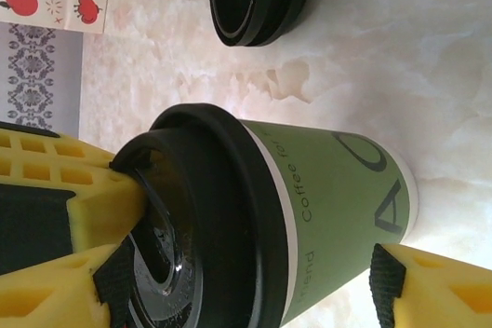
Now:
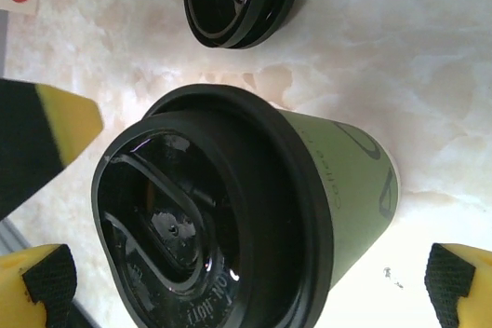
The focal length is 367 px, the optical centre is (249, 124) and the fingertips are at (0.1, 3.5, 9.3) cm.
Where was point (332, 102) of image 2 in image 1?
[346, 92]
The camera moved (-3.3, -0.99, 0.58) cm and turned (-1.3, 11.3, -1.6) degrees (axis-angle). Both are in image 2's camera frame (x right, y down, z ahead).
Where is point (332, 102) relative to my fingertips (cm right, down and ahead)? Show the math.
Same point in image 1: (346, 92)
Lens distortion: small
With the camera's turn undone = (346, 92) rotated by (1.3, -11.3, 1.6) degrees = (273, 86)
Parallax in x = 273 - 332 = -59 px
Pixels from centre = 273 - 249 = 24 px
Depth = (focal length · move right - pixels from centre · move ahead) / parallax = (367 · (-3.3) - 24 · 0.58) / (-59) = (-1211.1 - 13.92) / (-59) = -1225.02 / (-59) = 20.8 cm
Right of the camera = (x - centre x) · depth / focal length = (332 - 249) · 20.8 / 367 = 4.7 cm
Down from the camera = (y - centre y) · depth / focal length = (102 - 124) · 20.8 / 367 = -1.2 cm
Offset = (right, down, depth) - fingertips = (4.7, -1.2, 20.8) - (0.1, 3.5, 9.3) = (4.6, -4.7, 11.5) cm
Is that point where the fingertips would close? no
